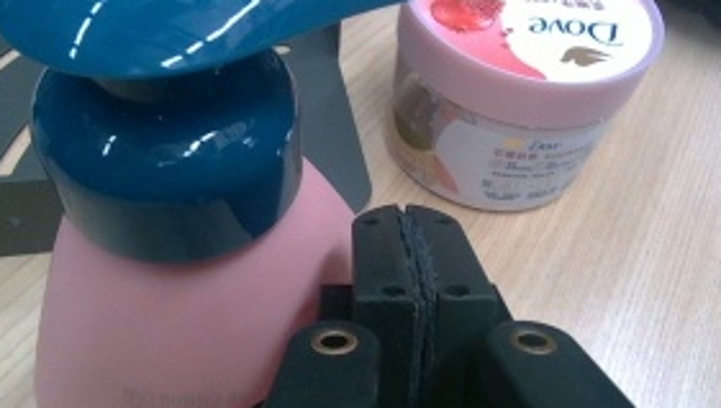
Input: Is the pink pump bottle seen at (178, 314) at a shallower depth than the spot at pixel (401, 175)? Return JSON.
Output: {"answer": true}
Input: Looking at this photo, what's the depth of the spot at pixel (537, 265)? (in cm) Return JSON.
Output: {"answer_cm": 22.3}
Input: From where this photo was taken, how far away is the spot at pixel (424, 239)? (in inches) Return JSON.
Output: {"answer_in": 4.0}
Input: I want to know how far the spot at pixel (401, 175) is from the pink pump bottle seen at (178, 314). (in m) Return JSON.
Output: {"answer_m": 0.166}
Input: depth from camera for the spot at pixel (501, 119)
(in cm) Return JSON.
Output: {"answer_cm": 19.6}
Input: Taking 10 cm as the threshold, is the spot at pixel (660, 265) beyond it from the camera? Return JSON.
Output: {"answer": true}
